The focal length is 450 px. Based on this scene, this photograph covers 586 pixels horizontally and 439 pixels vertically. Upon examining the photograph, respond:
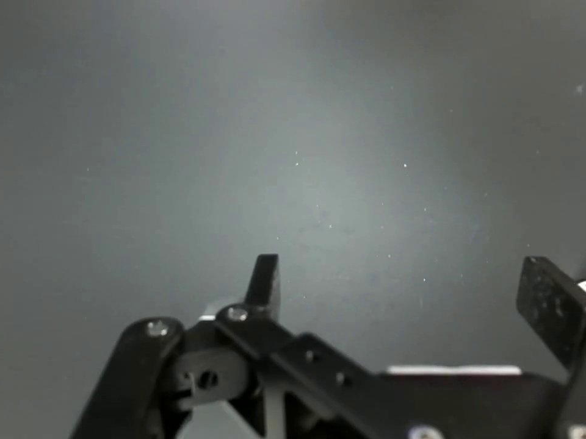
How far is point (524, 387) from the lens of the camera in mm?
89

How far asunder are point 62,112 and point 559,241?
587 mm

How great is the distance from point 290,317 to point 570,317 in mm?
482

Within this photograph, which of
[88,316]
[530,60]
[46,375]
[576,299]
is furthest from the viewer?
[46,375]

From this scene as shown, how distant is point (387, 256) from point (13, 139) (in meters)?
0.45

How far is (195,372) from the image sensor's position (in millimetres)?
112

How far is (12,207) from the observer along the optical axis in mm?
554

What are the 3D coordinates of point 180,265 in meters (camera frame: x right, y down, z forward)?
(-0.139, 0.058, 0.568)

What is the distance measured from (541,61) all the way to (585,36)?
46 mm

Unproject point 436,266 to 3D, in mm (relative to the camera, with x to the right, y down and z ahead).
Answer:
(177, 58, 544)

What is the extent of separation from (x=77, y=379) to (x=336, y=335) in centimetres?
37.5

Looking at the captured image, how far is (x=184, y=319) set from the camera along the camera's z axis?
600mm

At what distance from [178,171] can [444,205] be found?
0.31 m

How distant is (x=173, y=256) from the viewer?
0.56 meters

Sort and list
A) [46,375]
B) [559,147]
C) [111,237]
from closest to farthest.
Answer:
[559,147], [111,237], [46,375]

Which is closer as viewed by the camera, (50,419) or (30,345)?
(30,345)

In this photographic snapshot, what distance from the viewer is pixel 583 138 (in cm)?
47.3

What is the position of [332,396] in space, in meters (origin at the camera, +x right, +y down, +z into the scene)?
(0.007, 0.032, 0.079)

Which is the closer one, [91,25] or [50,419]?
[91,25]

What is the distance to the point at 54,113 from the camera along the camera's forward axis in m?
0.50

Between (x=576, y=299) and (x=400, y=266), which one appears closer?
(x=576, y=299)

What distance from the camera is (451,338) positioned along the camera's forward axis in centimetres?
58.7

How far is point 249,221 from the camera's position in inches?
21.18
